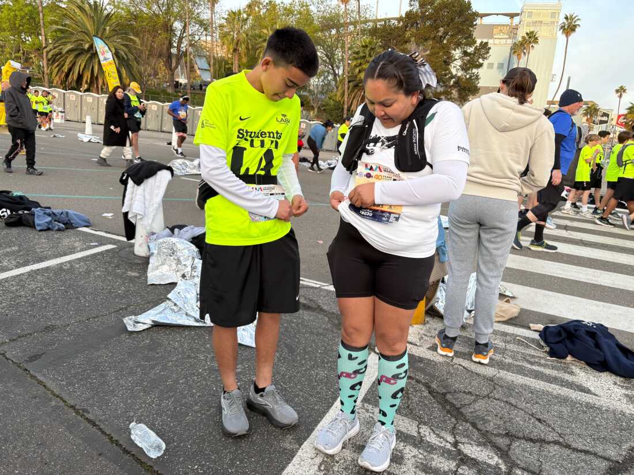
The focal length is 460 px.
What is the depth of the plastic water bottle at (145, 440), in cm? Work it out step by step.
Edge pixels: (130, 423), (162, 455)
Real span ≈ 22.4 cm
Span in the image = √((162 − 130)² + (455 − 423)²) = 45 px
Depth = focal length × real span / span in the image = 460 × 22.4 / 45 = 229.0 cm
